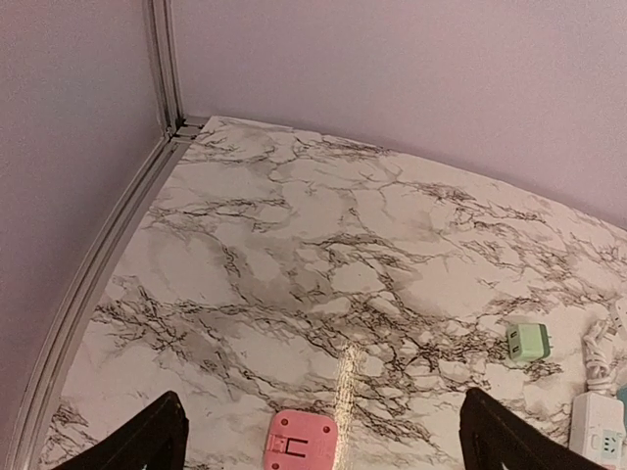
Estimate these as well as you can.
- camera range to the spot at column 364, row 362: 0.305 m
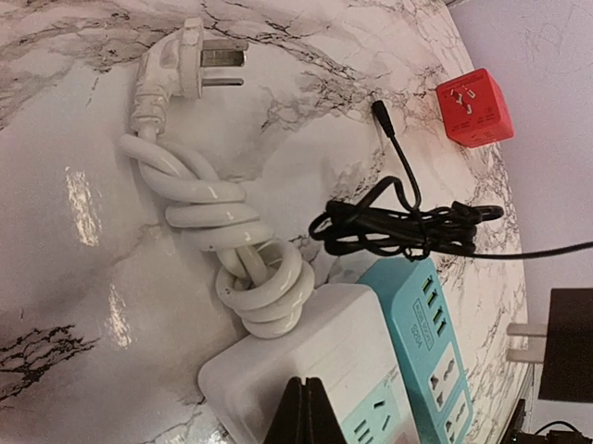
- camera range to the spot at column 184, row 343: 0.105 m
